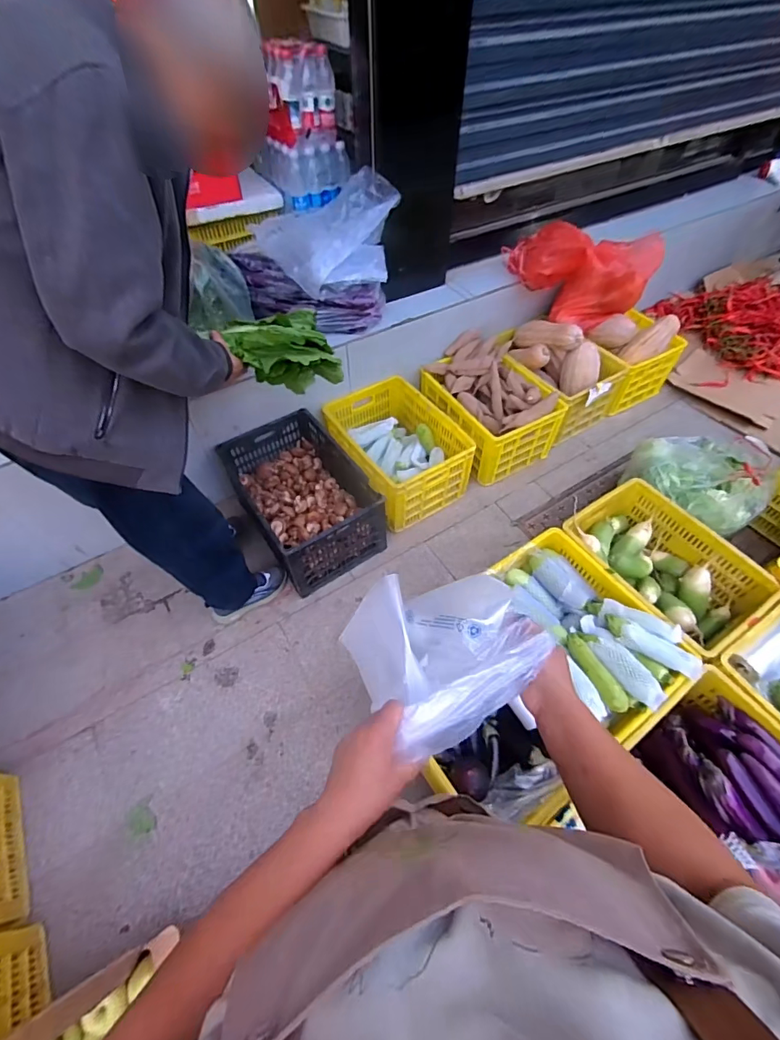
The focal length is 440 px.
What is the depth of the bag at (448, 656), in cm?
51.2
